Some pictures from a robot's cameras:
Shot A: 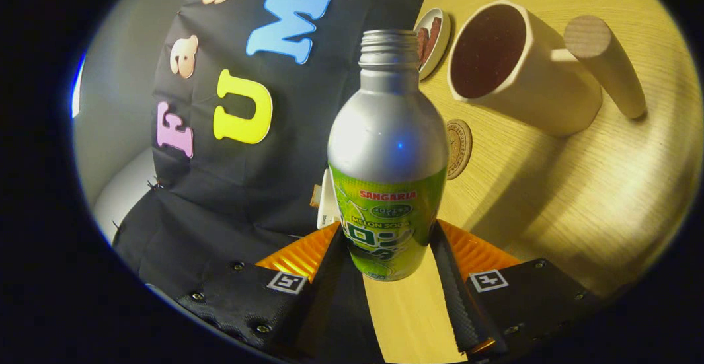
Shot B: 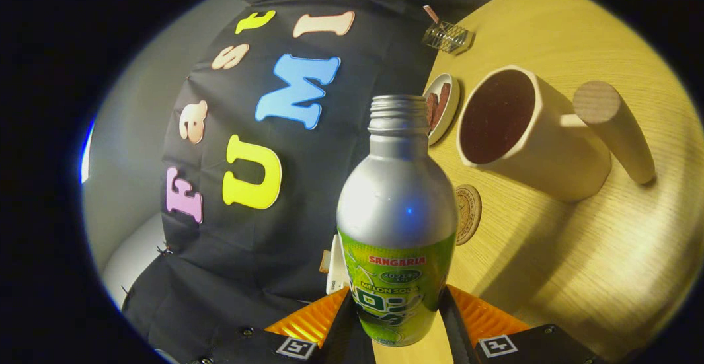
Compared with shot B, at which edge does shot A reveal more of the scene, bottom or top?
bottom
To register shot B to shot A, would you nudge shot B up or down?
up
